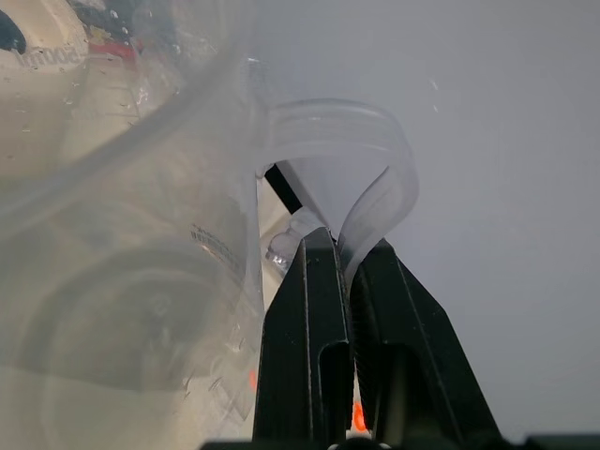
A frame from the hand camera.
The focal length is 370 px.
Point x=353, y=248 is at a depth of 3 inches.
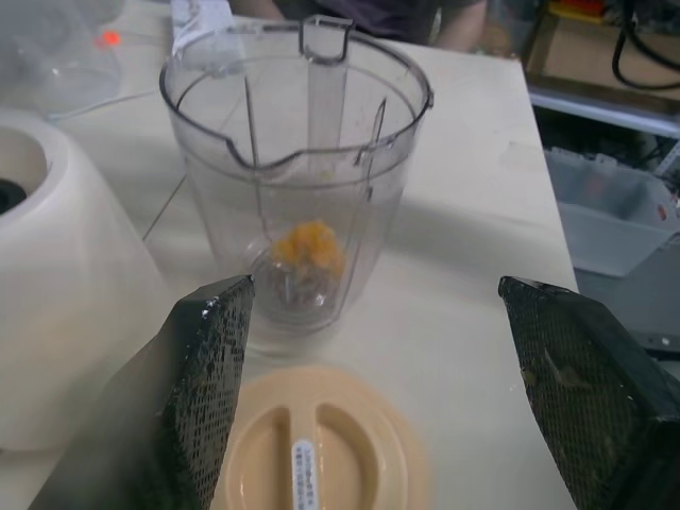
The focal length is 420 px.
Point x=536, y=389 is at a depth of 3 inches.
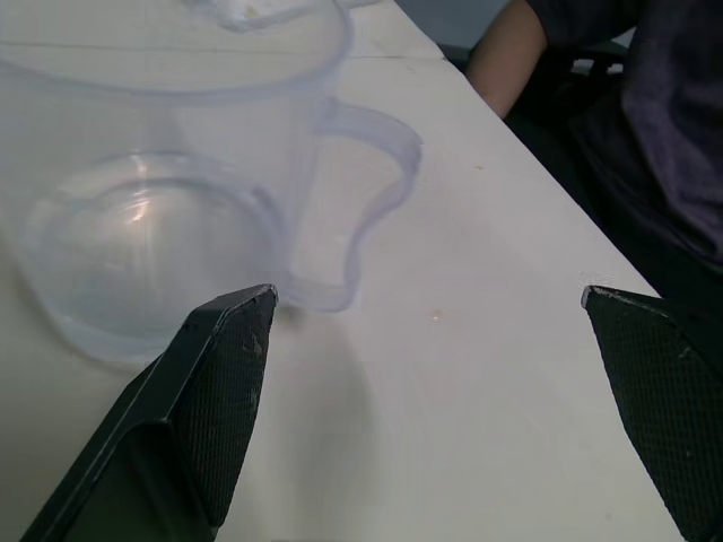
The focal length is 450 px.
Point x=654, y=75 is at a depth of 21 inches.
